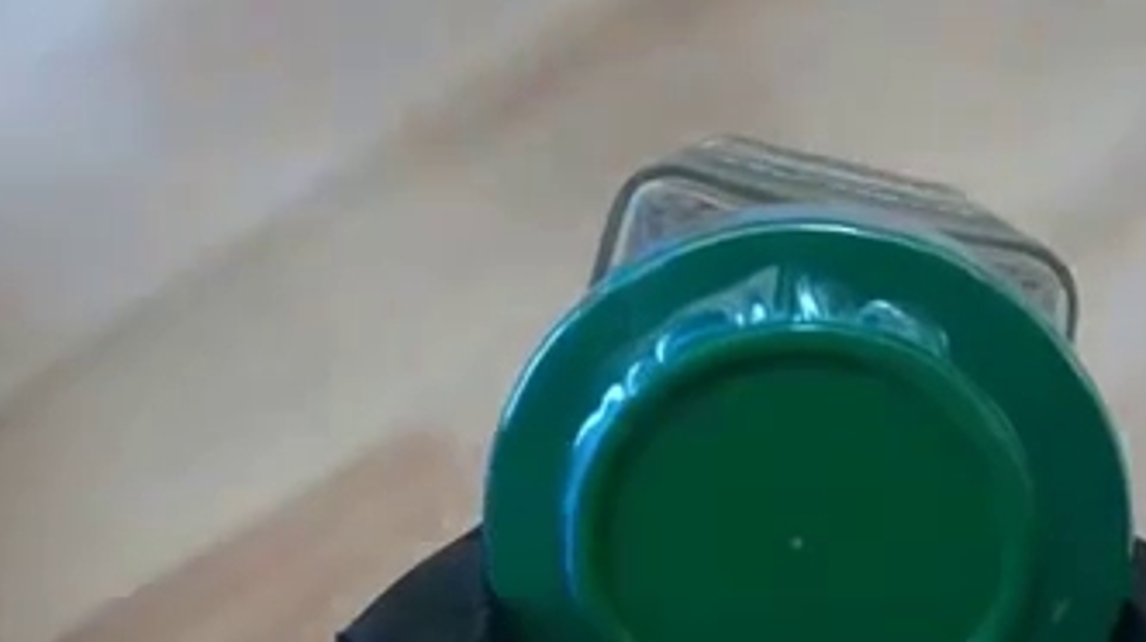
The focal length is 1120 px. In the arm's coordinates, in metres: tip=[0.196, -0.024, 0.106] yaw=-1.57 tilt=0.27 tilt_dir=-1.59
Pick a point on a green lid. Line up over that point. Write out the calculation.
Green lid: pixel (802, 516)
Going straight down, the gripper lands at: (773, 538)
Error right in the picture ≈ -0.009 m (as if seen from straight overhead; perspective puts the point's pixel right of the landing spot)
Error up in the picture ≈ 0.019 m
Picture right, in the arm's axes = (cos(yaw), sin(yaw)) = (cos(-1.57), sin(-1.57)) = (0.001, -1.000)
Picture up, in the arm's axes = (-sin(yaw), cos(yaw)) = (1.000, 0.001)
Move = error right * picture right + error up * picture up = -0.009 * (0.001, -1.000) + 0.019 * (1.000, 0.001) = (0.019, 0.009) m
New position = tip + move = (0.196, -0.024) + (0.019, 0.009) = (0.215, -0.015) m
Length of the move = sqrt(0.019^2 + 0.009^2) = 0.021 m
Lined up already (within 0.02 m)? 0.021 >= 0.02, so no
